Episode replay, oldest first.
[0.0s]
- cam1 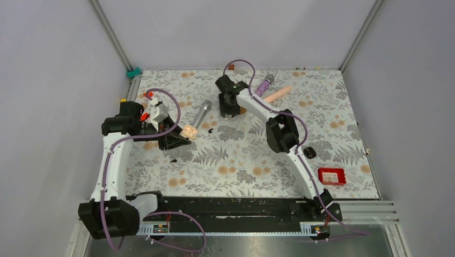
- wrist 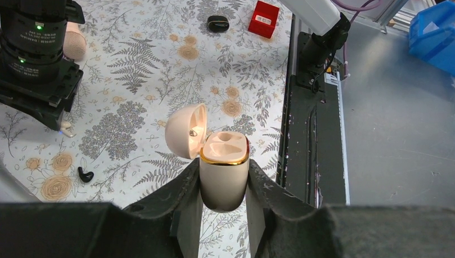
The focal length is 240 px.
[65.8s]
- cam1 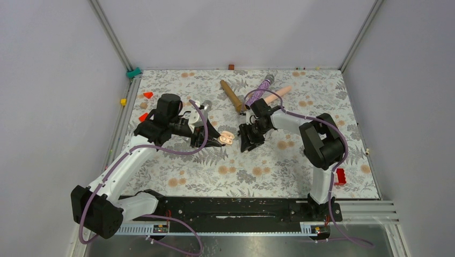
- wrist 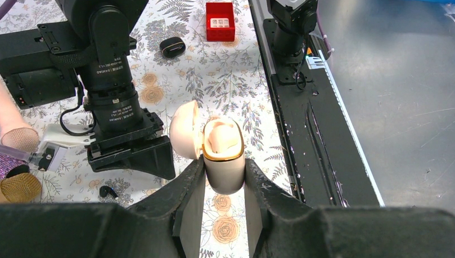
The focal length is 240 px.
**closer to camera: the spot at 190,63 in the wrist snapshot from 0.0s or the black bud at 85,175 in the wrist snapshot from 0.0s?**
the black bud at 85,175 in the wrist snapshot from 0.0s

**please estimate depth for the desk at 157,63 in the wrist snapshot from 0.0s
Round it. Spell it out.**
fifty-two centimetres

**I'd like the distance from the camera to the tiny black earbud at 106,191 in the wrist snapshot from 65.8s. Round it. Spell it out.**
thirty-eight centimetres

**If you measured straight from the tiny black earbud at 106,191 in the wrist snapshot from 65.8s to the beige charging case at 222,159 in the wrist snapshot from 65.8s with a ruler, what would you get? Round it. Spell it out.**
thirty-three centimetres

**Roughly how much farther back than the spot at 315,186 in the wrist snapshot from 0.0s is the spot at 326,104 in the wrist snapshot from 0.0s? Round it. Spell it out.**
eleven centimetres

